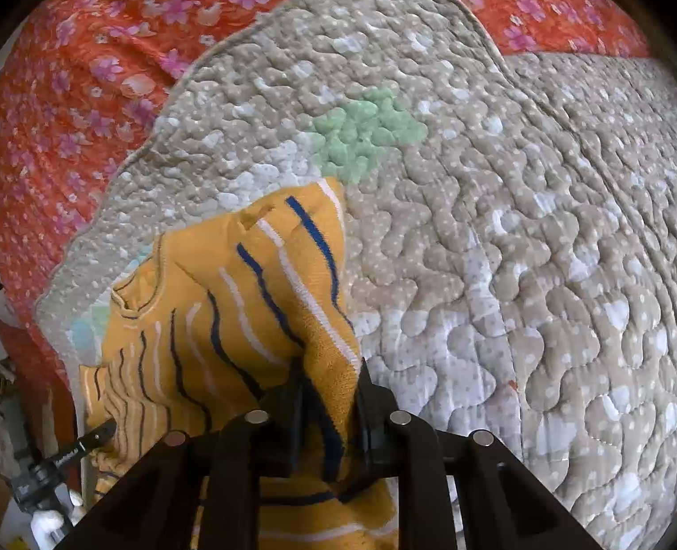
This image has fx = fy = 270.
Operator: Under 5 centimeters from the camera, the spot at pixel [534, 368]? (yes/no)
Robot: No
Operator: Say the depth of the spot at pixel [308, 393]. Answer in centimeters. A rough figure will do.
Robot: 9 centimeters, roughly.
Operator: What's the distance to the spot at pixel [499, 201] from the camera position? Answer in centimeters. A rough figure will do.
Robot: About 12 centimeters.
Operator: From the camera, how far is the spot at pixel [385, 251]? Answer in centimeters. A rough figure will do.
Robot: Around 15 centimeters.
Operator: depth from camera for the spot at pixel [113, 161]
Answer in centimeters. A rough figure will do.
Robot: Approximately 19 centimeters.
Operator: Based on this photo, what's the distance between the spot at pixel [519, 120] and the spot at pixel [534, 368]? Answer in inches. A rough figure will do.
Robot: It's about 5 inches.
